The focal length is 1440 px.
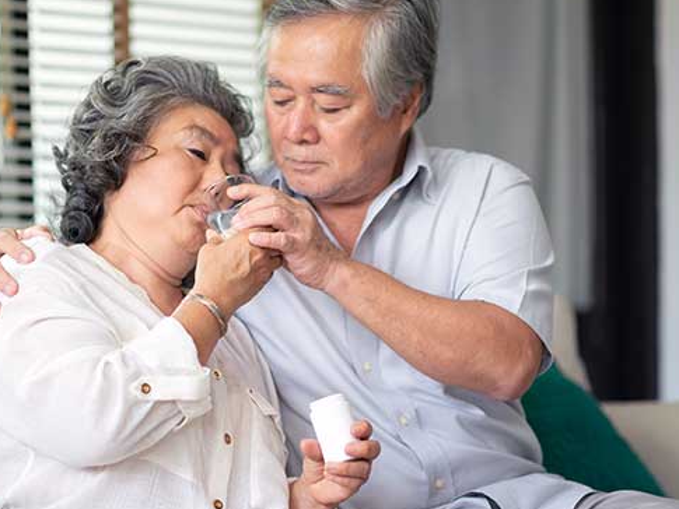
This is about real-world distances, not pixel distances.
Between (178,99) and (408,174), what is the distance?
40cm

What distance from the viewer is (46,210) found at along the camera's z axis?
2.16m

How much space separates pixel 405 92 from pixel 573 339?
982mm

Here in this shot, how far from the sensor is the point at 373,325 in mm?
1911

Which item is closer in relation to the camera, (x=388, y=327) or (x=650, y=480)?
(x=388, y=327)

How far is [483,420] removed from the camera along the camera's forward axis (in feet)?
6.85

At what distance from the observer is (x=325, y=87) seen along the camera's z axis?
2089 mm

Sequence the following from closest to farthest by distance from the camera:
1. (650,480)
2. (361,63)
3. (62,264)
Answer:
1. (62,264)
2. (361,63)
3. (650,480)

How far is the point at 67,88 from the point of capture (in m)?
3.97

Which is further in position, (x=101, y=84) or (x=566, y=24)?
(x=566, y=24)

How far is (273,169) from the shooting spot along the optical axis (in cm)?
227

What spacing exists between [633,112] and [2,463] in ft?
11.5

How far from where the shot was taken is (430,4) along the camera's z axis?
7.20 ft

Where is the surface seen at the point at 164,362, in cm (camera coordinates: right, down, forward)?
(-20, 12, 163)

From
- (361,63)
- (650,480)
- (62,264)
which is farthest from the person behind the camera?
(650,480)

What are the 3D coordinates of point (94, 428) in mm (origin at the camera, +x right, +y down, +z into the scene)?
(-269, 191, 1585)

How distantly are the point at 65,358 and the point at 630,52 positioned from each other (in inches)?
142

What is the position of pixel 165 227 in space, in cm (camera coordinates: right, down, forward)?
(-22, -4, 187)

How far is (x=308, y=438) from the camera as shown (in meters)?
2.05

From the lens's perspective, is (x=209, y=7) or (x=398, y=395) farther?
(x=209, y=7)

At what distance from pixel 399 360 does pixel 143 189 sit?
457mm

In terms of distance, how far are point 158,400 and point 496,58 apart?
3079mm

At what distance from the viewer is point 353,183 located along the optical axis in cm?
212
